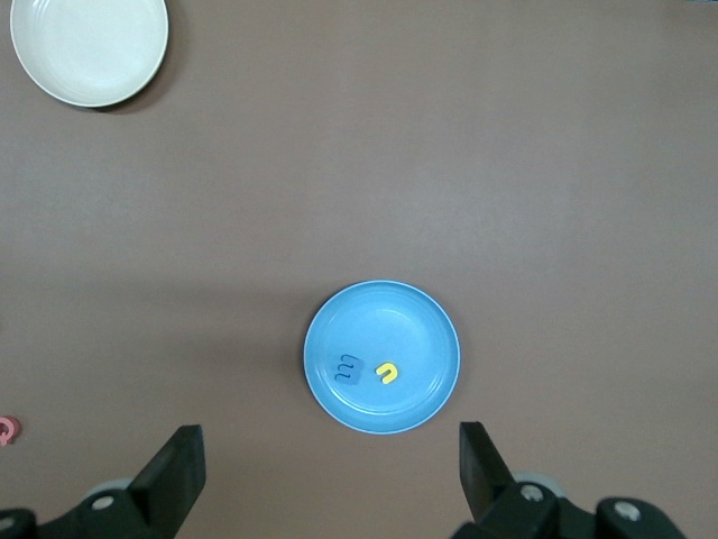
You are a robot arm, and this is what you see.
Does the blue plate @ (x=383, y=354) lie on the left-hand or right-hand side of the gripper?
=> right
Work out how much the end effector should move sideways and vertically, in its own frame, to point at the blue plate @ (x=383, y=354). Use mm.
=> right: 42 millimeters, then down: 93 millimeters
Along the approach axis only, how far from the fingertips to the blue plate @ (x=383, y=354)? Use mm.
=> 391 millimeters
